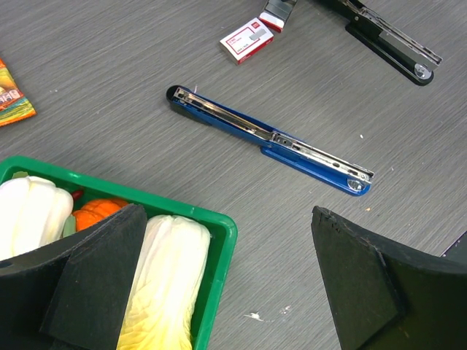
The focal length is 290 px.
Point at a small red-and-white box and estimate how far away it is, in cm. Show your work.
Pixel: (252, 36)
Edge pixels: (239, 27), (255, 52)
Apparent size = √((255 − 239)² + (52 − 27)²) = 30 px
Actual size ≈ 4.2 cm
Depth = focal length × actual size ÷ apparent size = 290 × 4.2 ÷ 30 = 40.6 cm
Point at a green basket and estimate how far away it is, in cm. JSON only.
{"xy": [221, 226], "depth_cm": 29.2}
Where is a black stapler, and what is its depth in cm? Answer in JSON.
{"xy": [416, 61], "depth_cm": 41.9}
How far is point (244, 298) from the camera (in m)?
0.336
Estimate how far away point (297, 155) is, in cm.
35.7
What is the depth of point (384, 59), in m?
0.433
